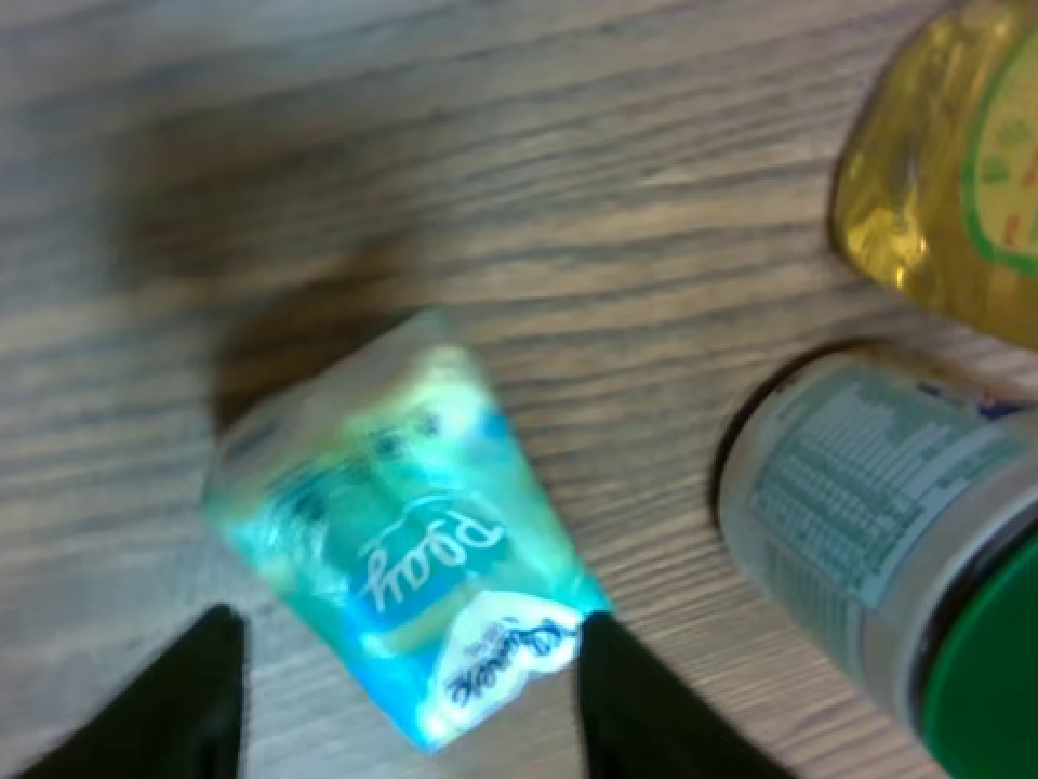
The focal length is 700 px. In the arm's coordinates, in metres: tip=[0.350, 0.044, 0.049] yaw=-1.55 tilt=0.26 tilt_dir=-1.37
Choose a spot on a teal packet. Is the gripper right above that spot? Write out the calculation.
Teal packet: at (377, 498)
Spot straight below the gripper: (399, 558)
Gap right in the image ≈ -0.003 m
Gap up in the image ≈ 0.009 m
Image right, in the arm's axes = (cos(yaw), sin(yaw)) = (cos(-1.55), sin(-1.55)) = (0.021, -1.000)
Image up, in the arm's axes = (-sin(yaw), cos(yaw)) = (1.000, 0.021)
Move = gap right · image right + gap up · image up = -0.003 · (0.021, -1.000) + 0.009 · (1.000, 0.021) = (0.009, 0.003) m
Goal = tip + move = (0.350, 0.044) + (0.009, 0.003) = (0.359, 0.047) m
Distance to move = √(0.009² + 0.003²) = 0.009 m
Lined up (within 0.02 m)? 0.009 < 0.02, so yes
